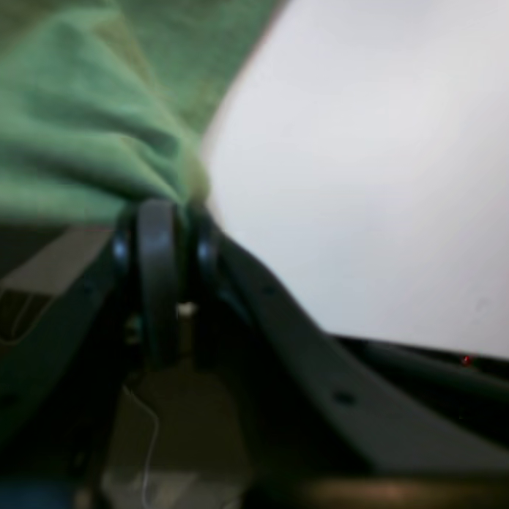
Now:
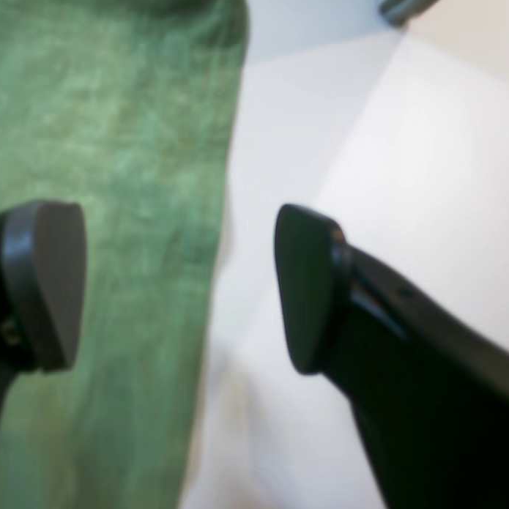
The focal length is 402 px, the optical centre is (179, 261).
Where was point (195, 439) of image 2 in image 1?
[239, 77]
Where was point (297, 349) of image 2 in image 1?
on the gripper
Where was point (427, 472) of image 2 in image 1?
on the gripper
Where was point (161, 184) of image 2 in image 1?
out of view
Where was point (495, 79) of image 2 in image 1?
out of view
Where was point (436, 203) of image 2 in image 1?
out of view
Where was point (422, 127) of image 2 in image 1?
out of view
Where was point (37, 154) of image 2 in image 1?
out of view
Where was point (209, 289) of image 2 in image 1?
out of view
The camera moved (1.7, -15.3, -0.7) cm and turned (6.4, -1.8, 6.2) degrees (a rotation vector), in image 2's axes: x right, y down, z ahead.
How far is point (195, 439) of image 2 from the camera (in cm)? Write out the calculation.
Match in image 1: (239, 77)
Lens distortion: small
With the camera's turn undone = (239, 77) rotated by (-6.4, 1.8, -6.2) degrees = (232, 122)
Parallax in y = 122 - 439 = -317 px
Pixels from centre = 122 - 261 = -139 px
Depth = (focal length * move down - pixels from centre * move ahead) / parallax = (402 * (-15.3) - (-139) * (-0.7)) / (-317) = (-6150.6 - 97.3) / (-317) = -6247.9 / (-317) = 19.7 cm
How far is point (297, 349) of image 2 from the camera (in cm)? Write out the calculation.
Match in image 1: it moves with the camera, so can't triangulate
Depth by eye ≈ 9.8 cm
